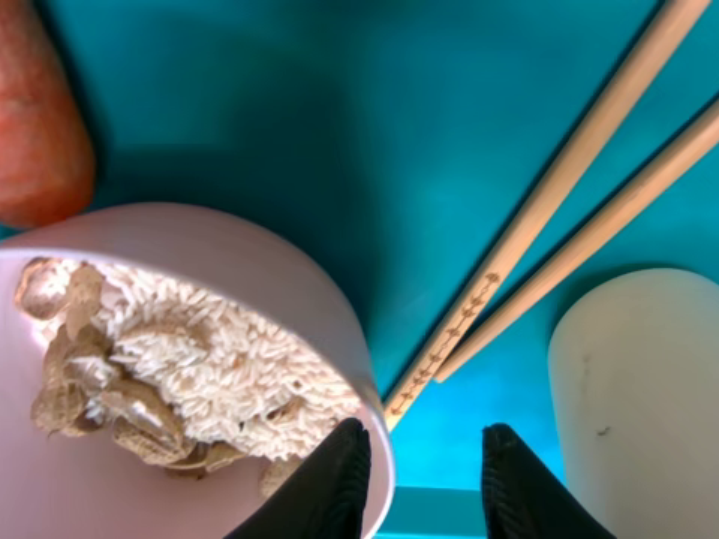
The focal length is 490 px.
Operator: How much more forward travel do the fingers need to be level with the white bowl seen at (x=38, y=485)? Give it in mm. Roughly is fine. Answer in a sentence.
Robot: The approach-axis offset between the TCP and the white bowl seen at (x=38, y=485) is 26 millimeters.
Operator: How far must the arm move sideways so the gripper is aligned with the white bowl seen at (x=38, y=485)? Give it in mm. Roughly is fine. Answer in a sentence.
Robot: Lining my fingers up with the white bowl seen at (x=38, y=485) takes a sideways move of 110 millimeters left.
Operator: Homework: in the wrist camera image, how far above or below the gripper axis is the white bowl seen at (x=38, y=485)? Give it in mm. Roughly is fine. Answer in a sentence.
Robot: The gripper's vertical error to the white bowl seen at (x=38, y=485), expressed in its own frame, is 44 millimeters down.
